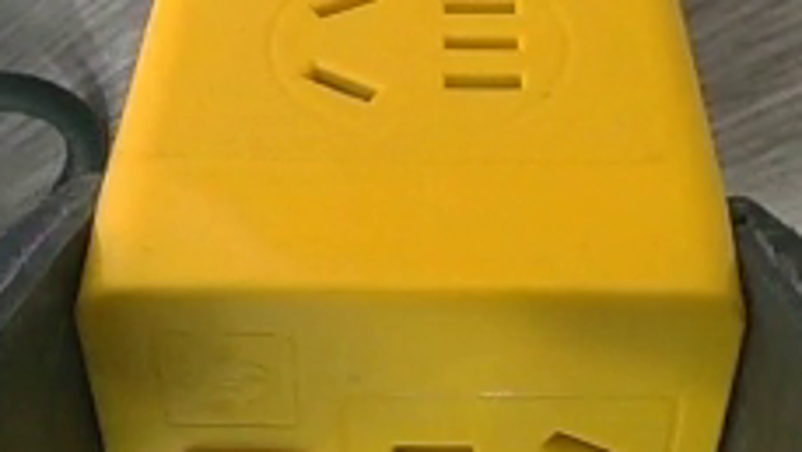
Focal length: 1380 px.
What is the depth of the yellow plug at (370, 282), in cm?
11.4
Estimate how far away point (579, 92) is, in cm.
13.0
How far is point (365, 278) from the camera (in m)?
0.11
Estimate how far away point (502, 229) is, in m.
0.12
